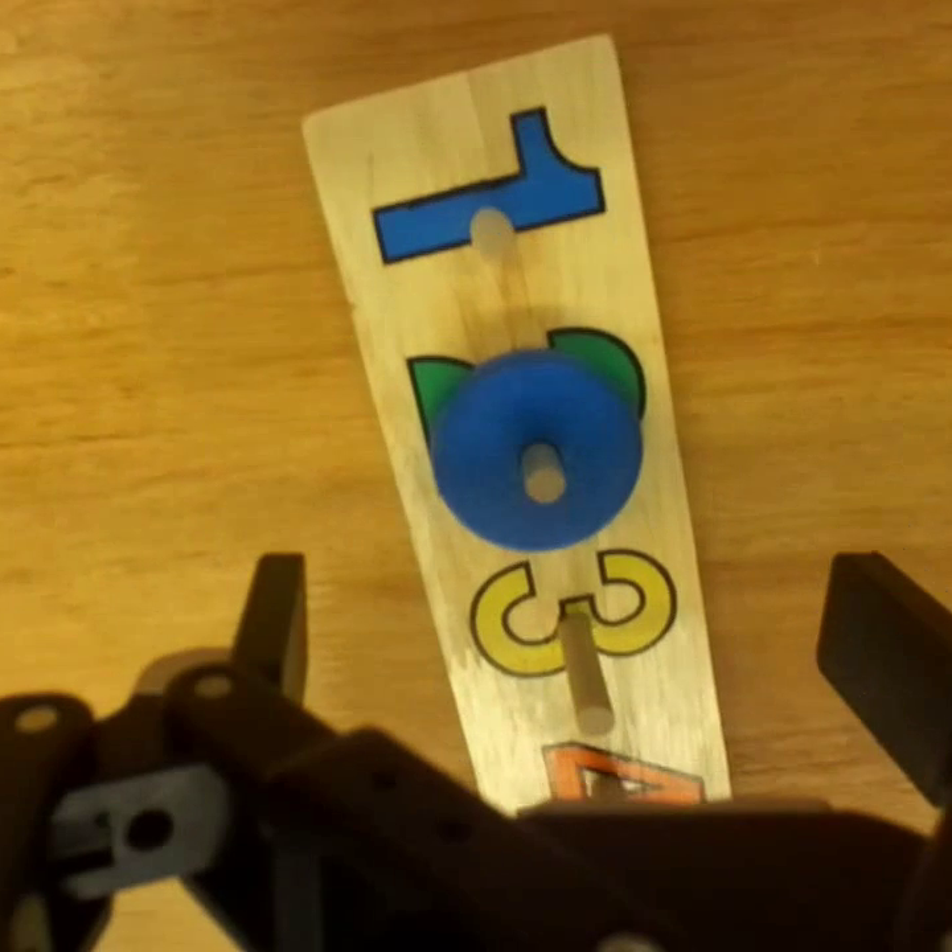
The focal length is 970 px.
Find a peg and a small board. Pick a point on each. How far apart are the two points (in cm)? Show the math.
Peg: pixel (545, 475), depth: about 17.4 cm
Small board: pixel (397, 146), depth: about 17.1 cm
Gap in the image plane: about 6.4 cm
Depth gap = 17.4 - 17.1 = 0.3 cm
Straight-line distance = sqrt(gap in the image plane^2 + depth gap^2) = sqrt(6.4^2 + 0.3^2) = 6.4 cm
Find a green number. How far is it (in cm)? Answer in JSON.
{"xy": [614, 356], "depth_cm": 18.3}
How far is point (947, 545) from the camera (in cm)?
19.9
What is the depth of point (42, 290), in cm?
18.8
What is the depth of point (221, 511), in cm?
20.3
